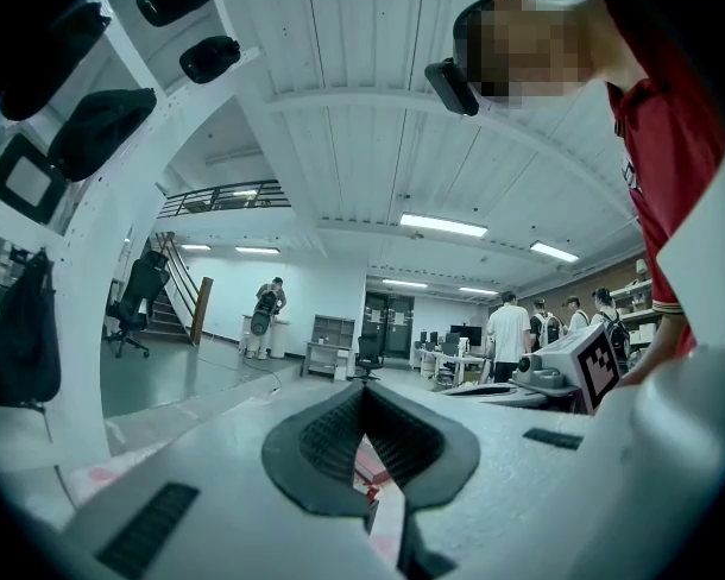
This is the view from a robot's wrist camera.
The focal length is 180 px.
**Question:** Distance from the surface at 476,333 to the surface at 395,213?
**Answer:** Around 4.18 m

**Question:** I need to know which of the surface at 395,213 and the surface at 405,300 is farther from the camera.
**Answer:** The surface at 405,300

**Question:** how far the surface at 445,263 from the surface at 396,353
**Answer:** Around 2.83 m

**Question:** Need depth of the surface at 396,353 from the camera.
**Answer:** Around 4.98 m

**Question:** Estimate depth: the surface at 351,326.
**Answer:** Around 3.85 m

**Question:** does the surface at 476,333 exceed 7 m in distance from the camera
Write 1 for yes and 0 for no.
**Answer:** 0

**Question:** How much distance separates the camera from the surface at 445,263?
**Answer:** Around 4.19 m

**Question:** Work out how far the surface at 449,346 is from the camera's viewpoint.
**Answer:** Around 3.66 m

